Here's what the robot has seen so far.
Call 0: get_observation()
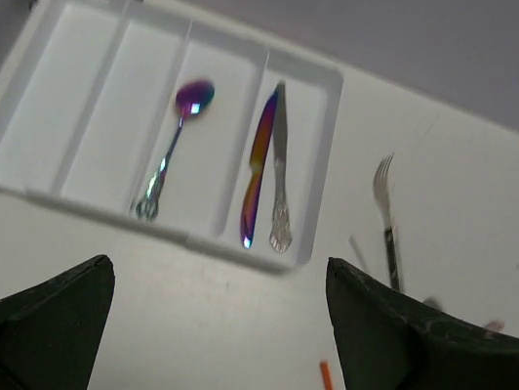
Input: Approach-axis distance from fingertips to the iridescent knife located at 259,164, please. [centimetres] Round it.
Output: About 27 cm.
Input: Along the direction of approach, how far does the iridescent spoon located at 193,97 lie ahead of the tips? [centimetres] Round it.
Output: About 33 cm.
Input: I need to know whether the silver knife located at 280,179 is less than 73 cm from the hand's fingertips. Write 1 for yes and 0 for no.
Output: 1
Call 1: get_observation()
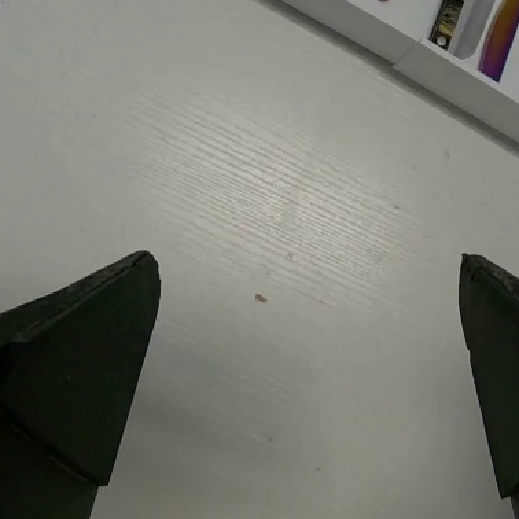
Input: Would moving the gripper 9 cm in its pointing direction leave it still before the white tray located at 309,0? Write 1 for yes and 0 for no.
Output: 1
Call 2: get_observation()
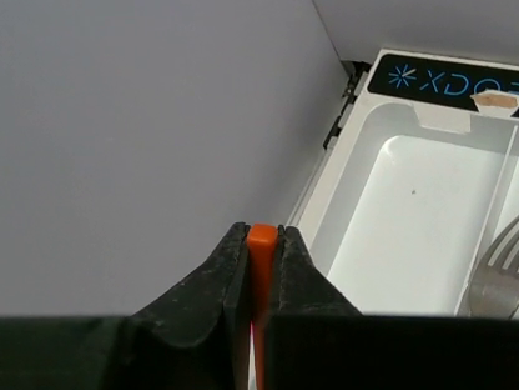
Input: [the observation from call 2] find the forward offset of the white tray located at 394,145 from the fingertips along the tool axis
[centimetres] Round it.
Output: About 13 cm.
